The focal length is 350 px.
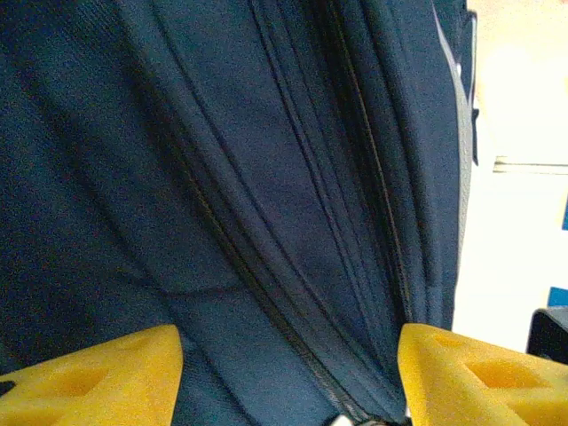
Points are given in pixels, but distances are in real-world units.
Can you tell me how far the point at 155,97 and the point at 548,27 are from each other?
1.737 ft

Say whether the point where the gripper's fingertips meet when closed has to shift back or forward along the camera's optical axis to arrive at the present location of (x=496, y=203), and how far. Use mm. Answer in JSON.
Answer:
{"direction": "forward", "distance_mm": 651}

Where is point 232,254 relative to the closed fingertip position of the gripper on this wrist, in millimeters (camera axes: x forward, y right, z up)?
(10, -17, 22)

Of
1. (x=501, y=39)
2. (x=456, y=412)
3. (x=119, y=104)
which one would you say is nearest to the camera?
(x=456, y=412)

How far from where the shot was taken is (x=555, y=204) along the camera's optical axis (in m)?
0.682

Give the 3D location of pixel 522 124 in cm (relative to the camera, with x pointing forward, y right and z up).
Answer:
(62.1, 42.7, 15.5)

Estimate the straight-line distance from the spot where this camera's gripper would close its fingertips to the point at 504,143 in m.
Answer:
0.764

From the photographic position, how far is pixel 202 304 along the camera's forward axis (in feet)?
0.358

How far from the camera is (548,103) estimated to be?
0.549 metres

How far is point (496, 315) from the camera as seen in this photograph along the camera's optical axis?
67.9 cm

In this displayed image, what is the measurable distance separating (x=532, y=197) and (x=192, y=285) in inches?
31.81

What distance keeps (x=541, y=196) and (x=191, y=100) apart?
0.823 m

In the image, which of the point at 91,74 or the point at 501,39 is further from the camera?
the point at 501,39

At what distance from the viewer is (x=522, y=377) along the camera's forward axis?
2.64 inches

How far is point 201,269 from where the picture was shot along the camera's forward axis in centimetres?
10.5

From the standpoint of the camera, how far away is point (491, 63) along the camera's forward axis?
505 millimetres

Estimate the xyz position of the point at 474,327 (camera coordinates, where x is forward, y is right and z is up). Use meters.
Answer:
(0.693, 0.380, -0.235)

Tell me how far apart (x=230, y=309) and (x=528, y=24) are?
52.0 centimetres

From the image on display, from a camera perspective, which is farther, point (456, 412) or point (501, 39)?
point (501, 39)

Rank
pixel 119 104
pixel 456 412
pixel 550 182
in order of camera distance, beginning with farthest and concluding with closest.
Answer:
pixel 550 182
pixel 119 104
pixel 456 412

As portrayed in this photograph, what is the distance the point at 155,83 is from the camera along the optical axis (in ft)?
0.261

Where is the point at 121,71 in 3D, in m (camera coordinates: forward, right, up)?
(0.081, -0.038, 0.033)

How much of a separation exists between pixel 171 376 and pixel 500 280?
769 mm

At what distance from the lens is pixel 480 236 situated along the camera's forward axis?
0.725 meters

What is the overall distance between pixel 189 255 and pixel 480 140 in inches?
26.21

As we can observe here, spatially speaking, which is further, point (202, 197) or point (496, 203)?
point (496, 203)

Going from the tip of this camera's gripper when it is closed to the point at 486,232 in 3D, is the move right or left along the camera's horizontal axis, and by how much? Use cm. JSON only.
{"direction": "right", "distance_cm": 42.8}
